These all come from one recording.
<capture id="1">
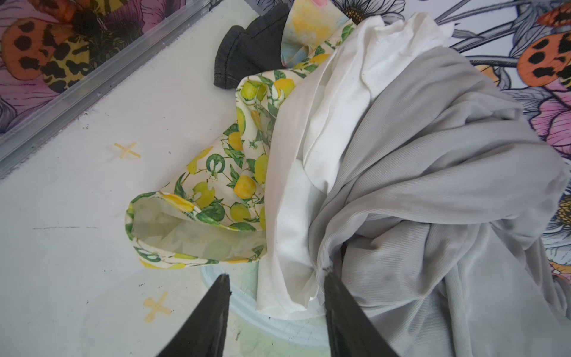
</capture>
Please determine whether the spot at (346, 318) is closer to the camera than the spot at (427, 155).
Yes.
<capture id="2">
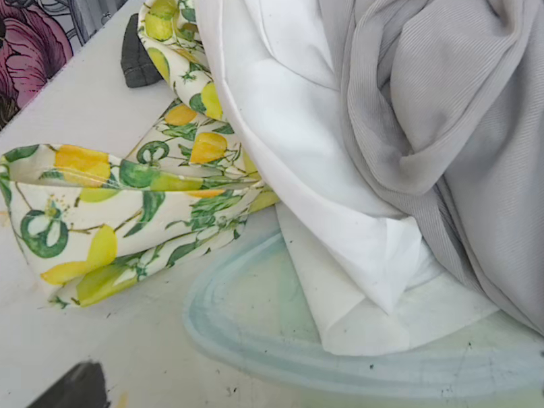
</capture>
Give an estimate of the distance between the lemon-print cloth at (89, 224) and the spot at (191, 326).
2.7 inches.
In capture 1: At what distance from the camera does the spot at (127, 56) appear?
9.9 inches.
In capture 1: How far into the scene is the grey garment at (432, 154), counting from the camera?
6.1 inches.
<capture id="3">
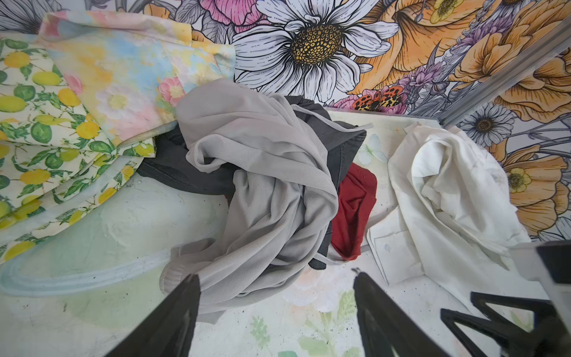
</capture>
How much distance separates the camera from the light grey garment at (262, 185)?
9.0 inches.
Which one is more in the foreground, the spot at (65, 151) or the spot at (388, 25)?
The spot at (65, 151).
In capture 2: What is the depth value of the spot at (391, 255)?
7.6 inches.
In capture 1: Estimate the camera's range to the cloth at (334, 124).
6.4 inches.
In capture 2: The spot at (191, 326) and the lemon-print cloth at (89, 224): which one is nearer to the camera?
The lemon-print cloth at (89, 224).
